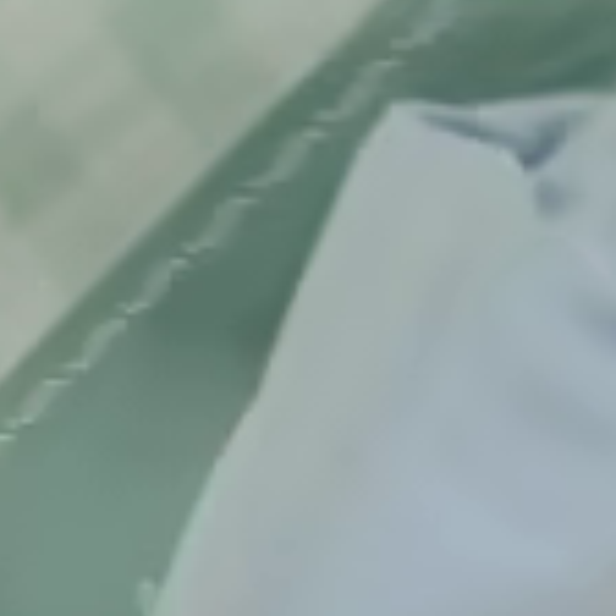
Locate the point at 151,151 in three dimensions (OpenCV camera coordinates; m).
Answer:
(-0.062, -0.062, 0.511)

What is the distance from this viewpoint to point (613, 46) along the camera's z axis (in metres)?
0.461

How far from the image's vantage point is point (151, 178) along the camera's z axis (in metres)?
0.511

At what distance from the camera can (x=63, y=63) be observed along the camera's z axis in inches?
20.58

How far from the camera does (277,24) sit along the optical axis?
0.497m

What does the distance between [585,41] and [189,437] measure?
20.6 centimetres

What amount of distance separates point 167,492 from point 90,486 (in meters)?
0.035

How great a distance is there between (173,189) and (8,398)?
0.372 feet

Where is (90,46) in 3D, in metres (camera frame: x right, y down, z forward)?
(-0.087, -0.104, 0.520)

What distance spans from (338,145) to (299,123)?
0.018m

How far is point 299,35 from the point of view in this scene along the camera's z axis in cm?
49.5

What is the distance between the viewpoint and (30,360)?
0.524m

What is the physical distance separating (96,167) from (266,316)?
9.4cm

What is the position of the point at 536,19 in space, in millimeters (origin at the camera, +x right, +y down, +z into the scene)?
(80, -100, 469)

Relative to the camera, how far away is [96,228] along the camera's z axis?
517 mm

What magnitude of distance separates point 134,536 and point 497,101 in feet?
0.718

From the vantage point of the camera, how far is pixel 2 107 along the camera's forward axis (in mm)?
530

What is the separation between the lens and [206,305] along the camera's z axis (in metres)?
0.503
